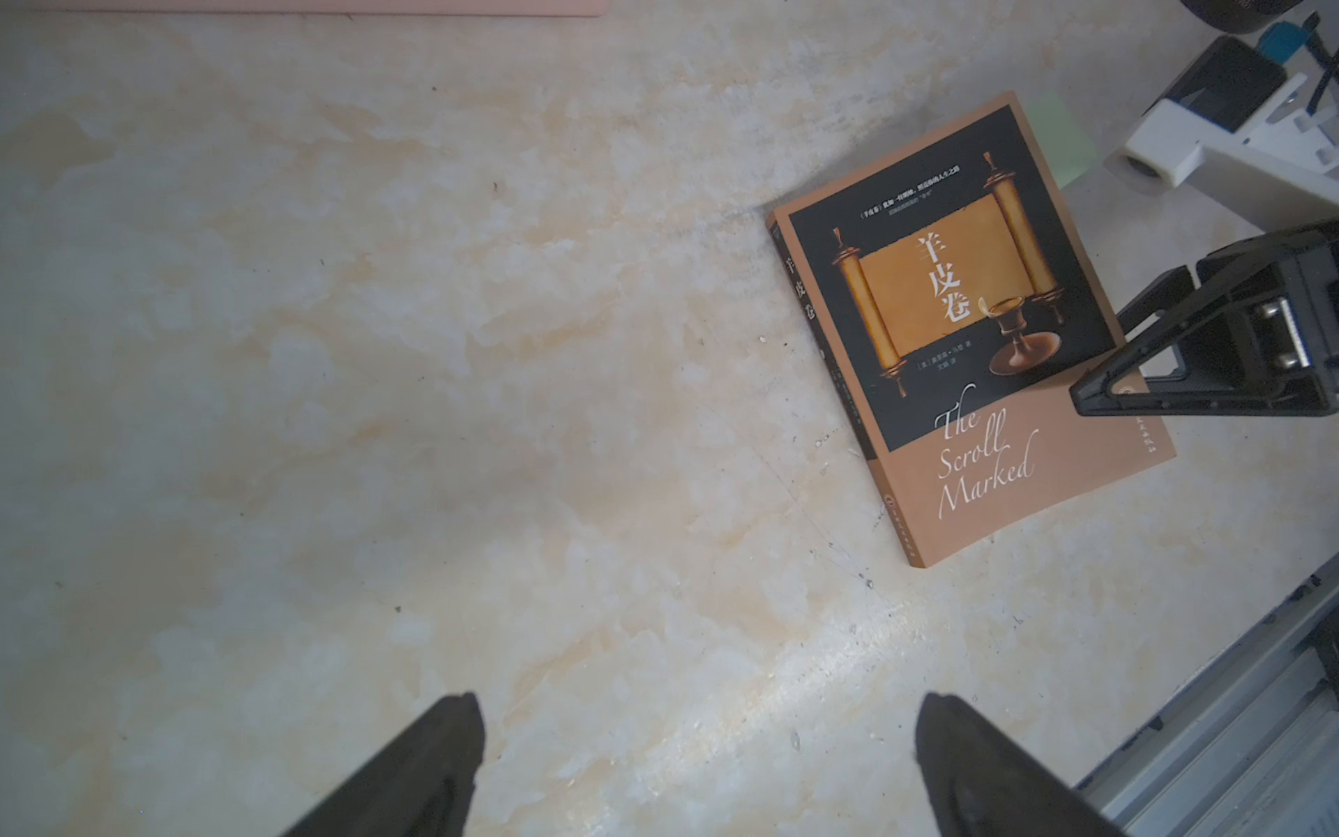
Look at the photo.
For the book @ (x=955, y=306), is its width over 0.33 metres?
no

